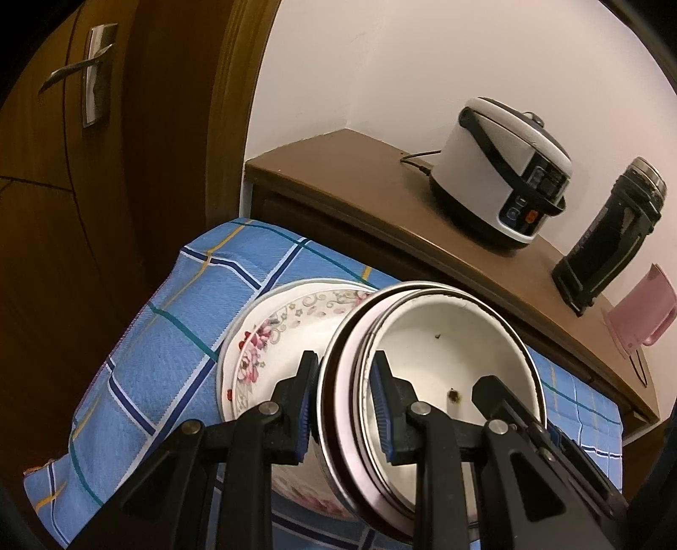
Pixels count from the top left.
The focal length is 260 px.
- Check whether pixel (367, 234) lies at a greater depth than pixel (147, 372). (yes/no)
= yes
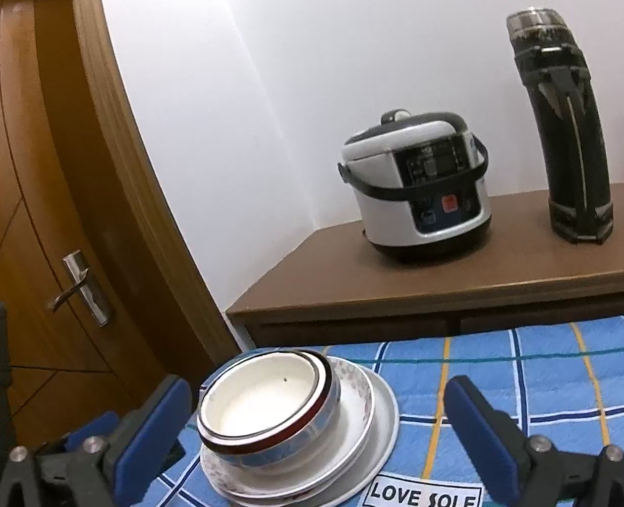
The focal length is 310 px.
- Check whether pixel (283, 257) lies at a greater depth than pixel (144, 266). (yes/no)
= yes
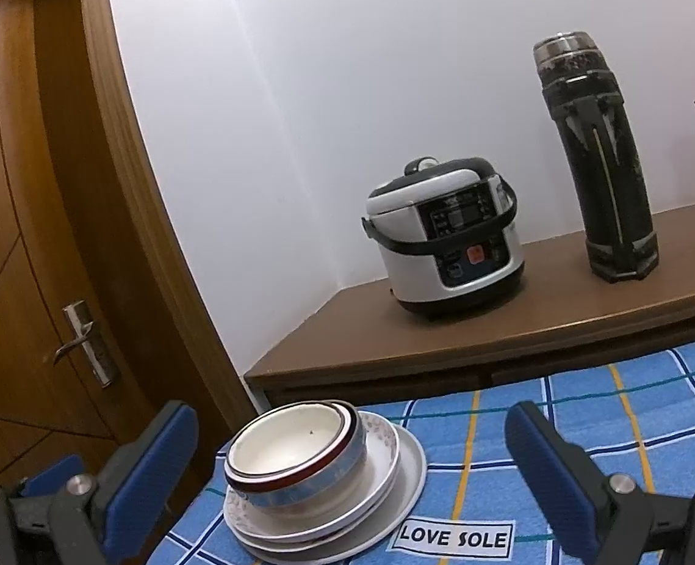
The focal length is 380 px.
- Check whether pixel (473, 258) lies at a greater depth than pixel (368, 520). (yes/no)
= yes
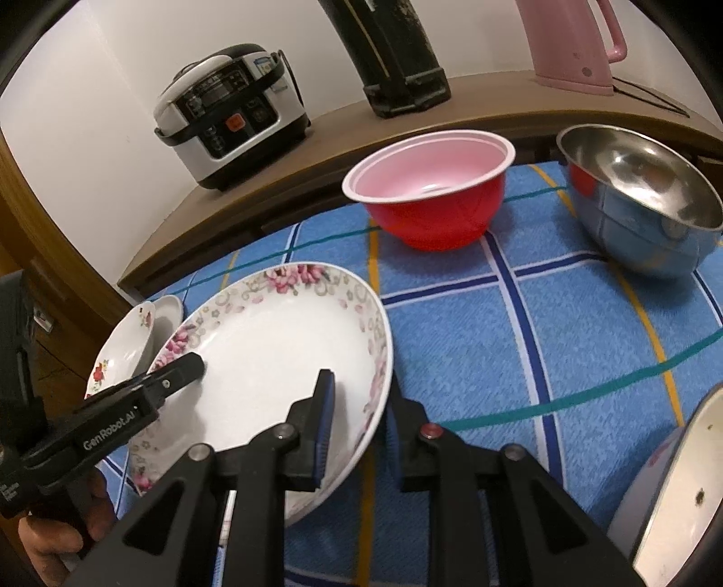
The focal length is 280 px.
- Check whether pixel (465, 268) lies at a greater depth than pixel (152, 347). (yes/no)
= no
